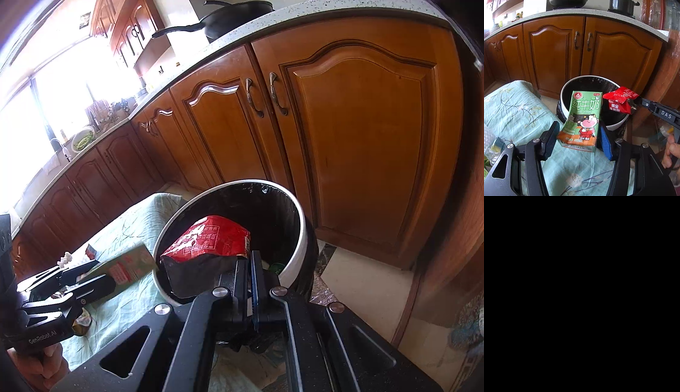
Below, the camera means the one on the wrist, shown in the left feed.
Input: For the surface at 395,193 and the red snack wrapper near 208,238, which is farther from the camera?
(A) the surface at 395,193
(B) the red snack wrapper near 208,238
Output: (A) the surface at 395,193
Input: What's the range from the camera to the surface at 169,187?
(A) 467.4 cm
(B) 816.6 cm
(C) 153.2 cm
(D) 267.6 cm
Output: (C) 153.2 cm
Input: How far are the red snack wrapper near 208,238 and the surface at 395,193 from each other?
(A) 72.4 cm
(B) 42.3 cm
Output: (B) 42.3 cm
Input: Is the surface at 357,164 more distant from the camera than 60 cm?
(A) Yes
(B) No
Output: (B) No
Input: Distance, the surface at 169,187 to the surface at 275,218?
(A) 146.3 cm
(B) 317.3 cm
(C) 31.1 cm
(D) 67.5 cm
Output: (A) 146.3 cm
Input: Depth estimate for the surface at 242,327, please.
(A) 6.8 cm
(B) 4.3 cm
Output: (A) 6.8 cm
